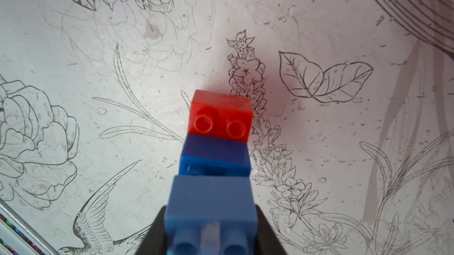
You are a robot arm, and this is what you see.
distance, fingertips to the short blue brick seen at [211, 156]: 25 millimetres
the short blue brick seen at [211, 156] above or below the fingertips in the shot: above
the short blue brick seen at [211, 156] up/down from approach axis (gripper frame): 22 millimetres up
